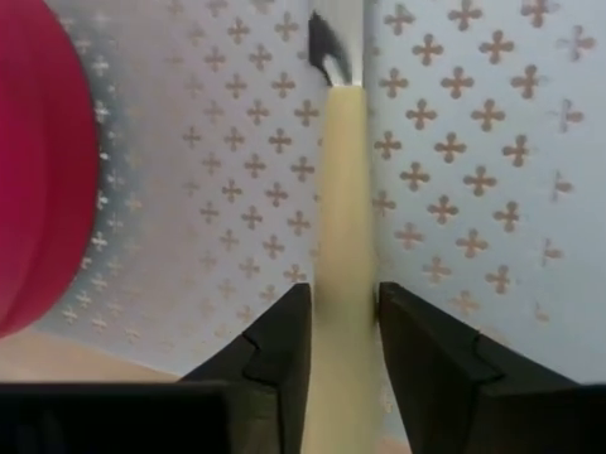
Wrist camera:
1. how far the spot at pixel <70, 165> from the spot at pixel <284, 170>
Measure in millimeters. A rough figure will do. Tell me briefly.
roughly 64 millimeters
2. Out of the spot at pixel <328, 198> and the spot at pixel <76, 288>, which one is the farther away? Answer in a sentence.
It's the spot at pixel <76, 288>.
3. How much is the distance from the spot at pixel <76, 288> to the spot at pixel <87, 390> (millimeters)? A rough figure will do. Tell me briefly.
Around 142 millimeters, point to point.
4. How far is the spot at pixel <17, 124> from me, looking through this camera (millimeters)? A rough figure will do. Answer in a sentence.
The camera is 99 millimeters from the spot at pixel <17, 124>.
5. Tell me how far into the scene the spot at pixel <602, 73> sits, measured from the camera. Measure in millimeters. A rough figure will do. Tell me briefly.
Around 90 millimeters.
